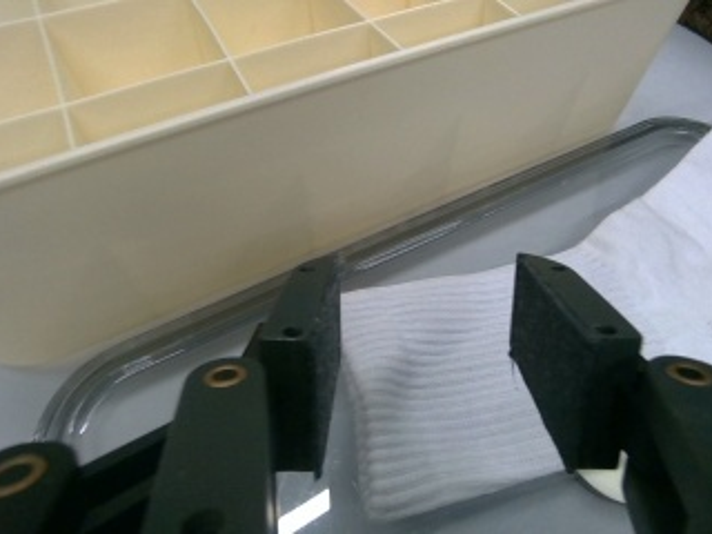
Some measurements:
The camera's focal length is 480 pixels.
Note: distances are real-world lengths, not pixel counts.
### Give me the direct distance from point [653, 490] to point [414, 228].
13.4 centimeters

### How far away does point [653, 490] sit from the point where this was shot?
6.3 centimeters

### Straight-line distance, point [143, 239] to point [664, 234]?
18.0 centimeters

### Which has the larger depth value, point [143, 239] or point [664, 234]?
point [664, 234]

